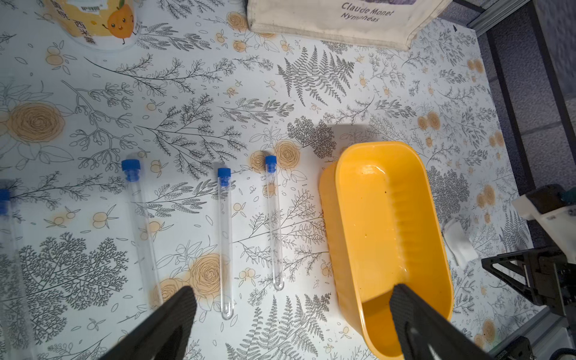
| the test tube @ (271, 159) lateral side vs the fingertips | left |
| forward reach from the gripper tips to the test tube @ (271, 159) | 188 mm |
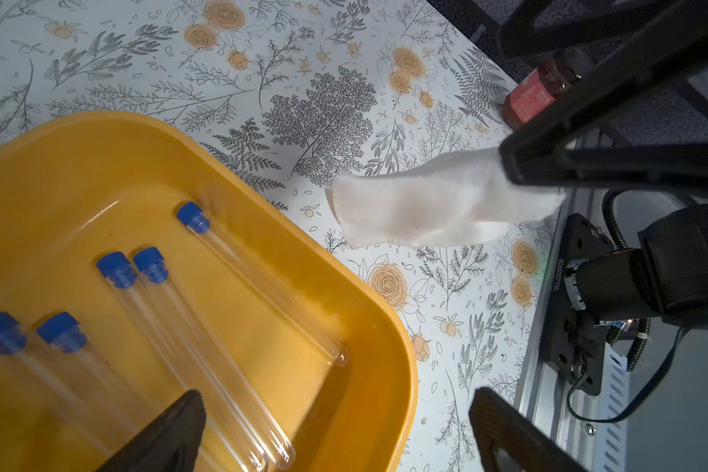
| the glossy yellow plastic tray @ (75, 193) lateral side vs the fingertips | left |
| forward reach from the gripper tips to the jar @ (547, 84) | 302 mm |
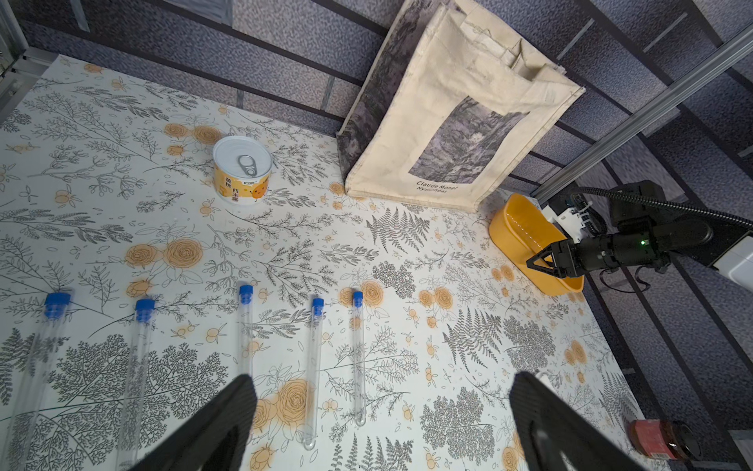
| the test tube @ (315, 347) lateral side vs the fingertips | left |
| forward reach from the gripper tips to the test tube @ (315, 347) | 185 mm |
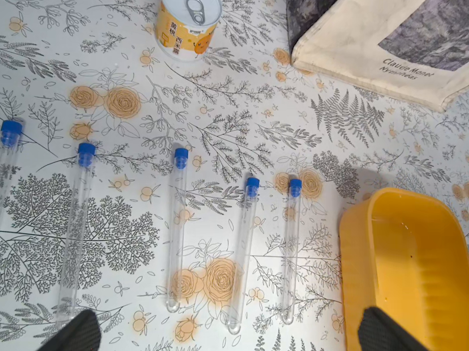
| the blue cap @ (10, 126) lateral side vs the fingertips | left |
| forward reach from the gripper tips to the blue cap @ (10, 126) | 183 mm |
